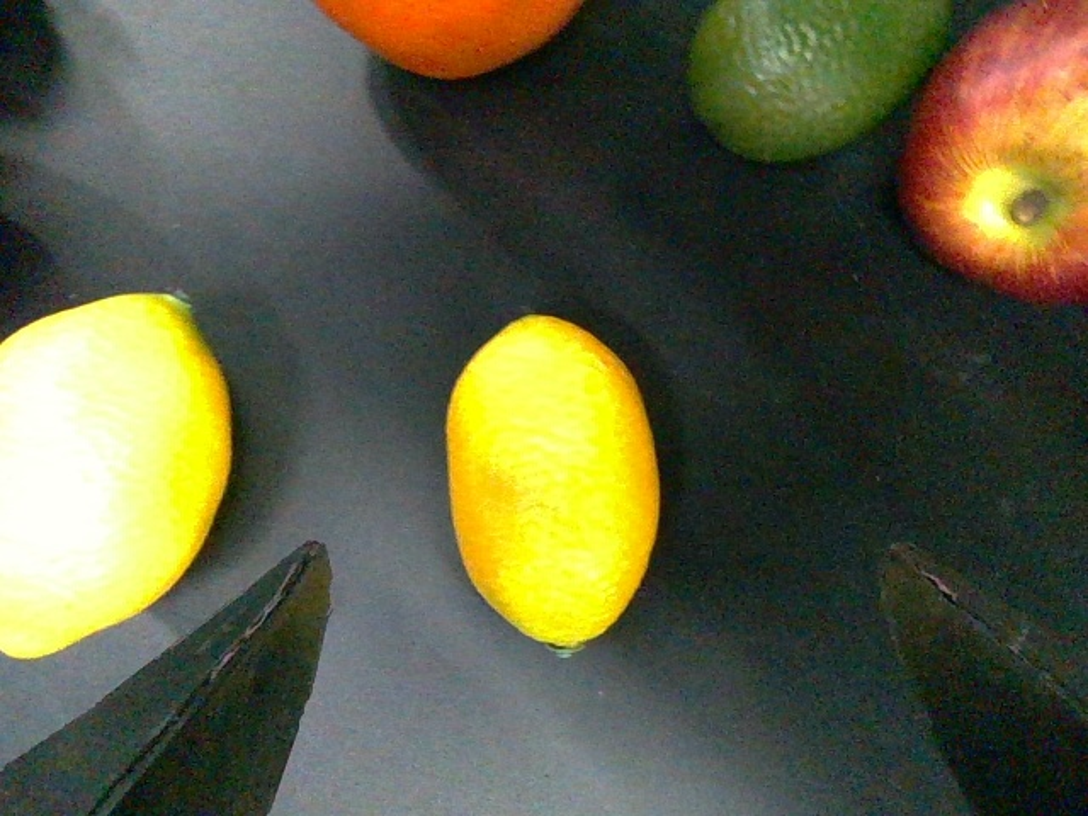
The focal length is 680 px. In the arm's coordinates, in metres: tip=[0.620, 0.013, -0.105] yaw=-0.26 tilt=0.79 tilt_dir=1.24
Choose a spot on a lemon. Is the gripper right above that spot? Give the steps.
Lemon: pixel (555, 481)
Spot straight below the gripper: (561, 578)
Error right in the image ≈ -0.002 m
Error up in the image ≈ 0.021 m
Image right, in the arm's axes = (cos(yaw), sin(yaw)) = (cos(-0.26), sin(-0.26)) = (0.966, -0.257)
Image up, in the arm's axes = (-sin(yaw), cos(yaw)) = (0.257, 0.966)
Move = error right * image right + error up * image up = -0.002 * (0.966, -0.257) + 0.021 * (0.257, 0.966) = (0.003, 0.021) m
Goal = tip + move = (0.620, 0.013) + (0.003, 0.021) = (0.623, 0.034) m
Distance to move = sqrt(0.003^2 + 0.021^2) = 0.021 m
Lined up (within 0.02 m)? 0.021 >= 0.02, so no
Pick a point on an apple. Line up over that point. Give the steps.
Apple: pixel (1003, 152)
Spot straight below the gripper: (561, 578)
Error right in the image ≈ 0.103 m
Error up in the image ≈ 0.099 m
Image right, in the arm's axes = (cos(yaw), sin(yaw)) = (cos(-0.26), sin(-0.26)) = (0.966, -0.257)
Image up, in the arm's axes = (-sin(yaw), cos(yaw)) = (0.257, 0.966)
Move = error right * image right + error up * image up = 0.103 * (0.966, -0.257) + 0.099 * (0.257, 0.966) = (0.125, 0.069) m
Goal = tip + move = (0.620, 0.013) + (0.125, 0.069) = (0.745, 0.082) m
Distance to move = sqrt(0.125^2 + 0.069^2) = 0.143 m
Lined up before the move (within 0.02 m)? 0.143 >= 0.02, so no
